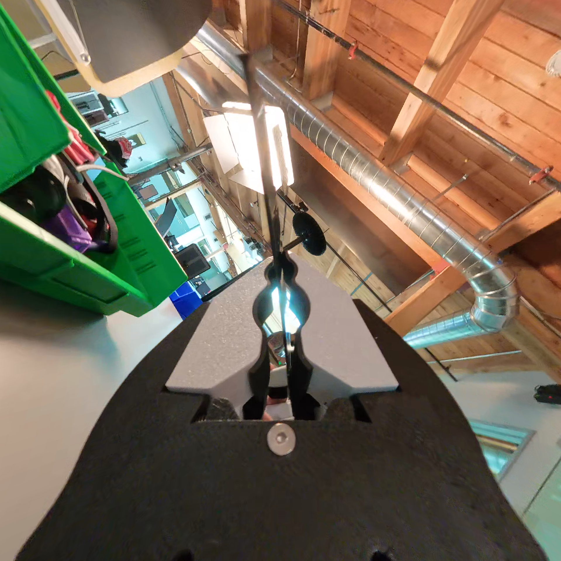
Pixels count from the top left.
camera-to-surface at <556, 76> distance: 145 centimeters.
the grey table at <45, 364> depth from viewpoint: 16 centimeters.
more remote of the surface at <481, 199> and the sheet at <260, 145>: The surface at <481, 199>.
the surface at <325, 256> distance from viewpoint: 494 centimeters.
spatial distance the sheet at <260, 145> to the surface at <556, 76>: 249 centimeters.
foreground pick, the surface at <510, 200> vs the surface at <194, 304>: The surface at <194, 304>.
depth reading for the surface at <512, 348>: 269 centimeters.
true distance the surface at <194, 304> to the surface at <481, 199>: 264 centimeters.
